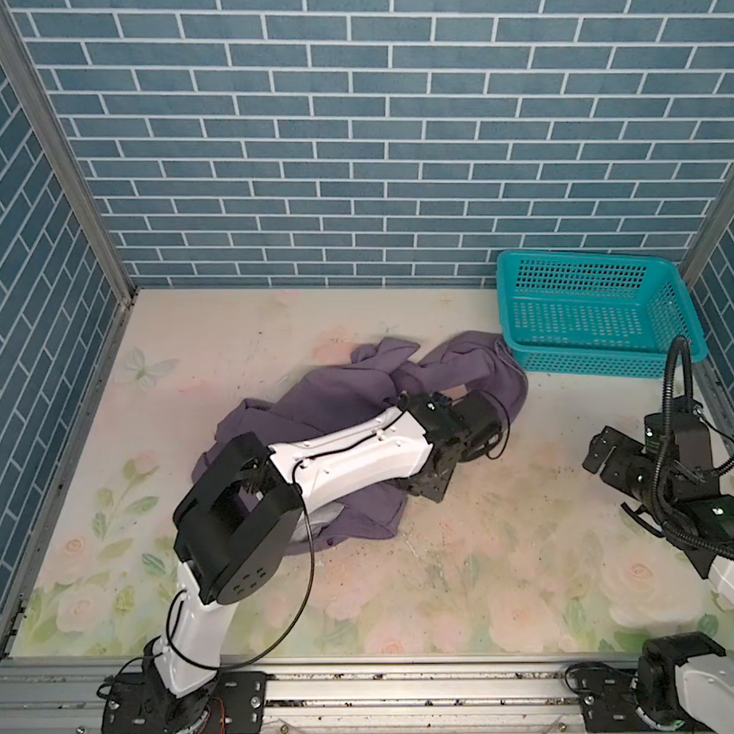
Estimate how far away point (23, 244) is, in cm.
92.1
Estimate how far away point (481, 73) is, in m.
0.914
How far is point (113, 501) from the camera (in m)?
0.931
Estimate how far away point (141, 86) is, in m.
0.932
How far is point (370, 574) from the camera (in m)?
0.865
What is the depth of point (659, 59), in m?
0.901
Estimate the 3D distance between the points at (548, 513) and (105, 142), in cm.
97.0
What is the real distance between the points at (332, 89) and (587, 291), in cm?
64.2
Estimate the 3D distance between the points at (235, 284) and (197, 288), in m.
0.084
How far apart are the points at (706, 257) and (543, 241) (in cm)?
33.1
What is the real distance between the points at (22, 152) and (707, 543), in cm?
108.0
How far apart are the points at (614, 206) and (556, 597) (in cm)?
71.0
